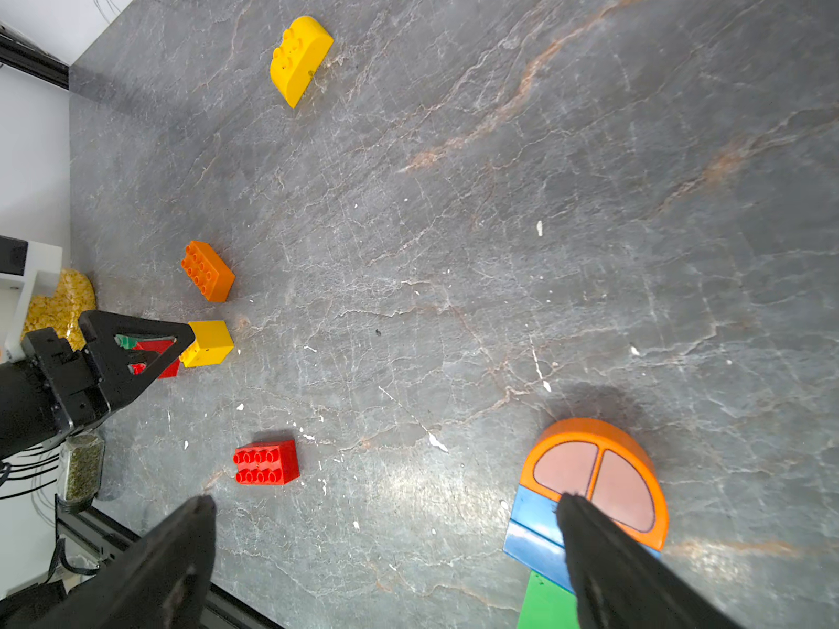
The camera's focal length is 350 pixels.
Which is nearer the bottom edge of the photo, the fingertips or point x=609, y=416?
the fingertips

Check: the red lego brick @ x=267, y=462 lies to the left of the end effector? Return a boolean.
true

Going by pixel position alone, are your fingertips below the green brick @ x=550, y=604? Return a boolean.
false

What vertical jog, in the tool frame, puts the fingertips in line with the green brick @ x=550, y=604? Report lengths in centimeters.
12.0 centimeters down

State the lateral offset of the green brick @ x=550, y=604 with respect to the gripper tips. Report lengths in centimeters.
8.4 centimeters right

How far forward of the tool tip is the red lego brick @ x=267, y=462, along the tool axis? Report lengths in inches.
6.5 inches

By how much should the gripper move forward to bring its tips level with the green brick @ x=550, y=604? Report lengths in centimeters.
3.9 centimeters

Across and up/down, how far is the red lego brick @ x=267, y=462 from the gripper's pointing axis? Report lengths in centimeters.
11.1 centimeters left / 16.5 centimeters down

